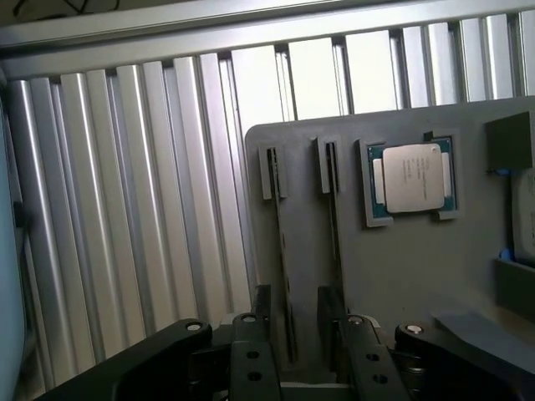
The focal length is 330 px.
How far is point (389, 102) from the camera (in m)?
0.228
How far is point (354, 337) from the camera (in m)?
0.096
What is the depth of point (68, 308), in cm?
23.9
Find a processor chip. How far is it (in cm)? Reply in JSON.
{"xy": [413, 173], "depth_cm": 20.8}
